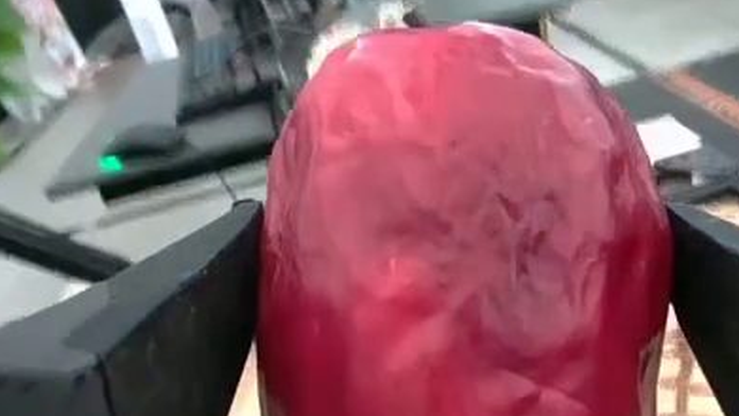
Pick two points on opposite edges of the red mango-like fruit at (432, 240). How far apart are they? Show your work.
Real size ≈ 6.0 cm
Edge pixels: (261, 240), (671, 240)
Size in the image = 671 − 261 = 410 px
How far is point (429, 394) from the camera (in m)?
0.072
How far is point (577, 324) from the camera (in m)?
0.076
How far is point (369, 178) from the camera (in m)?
0.079
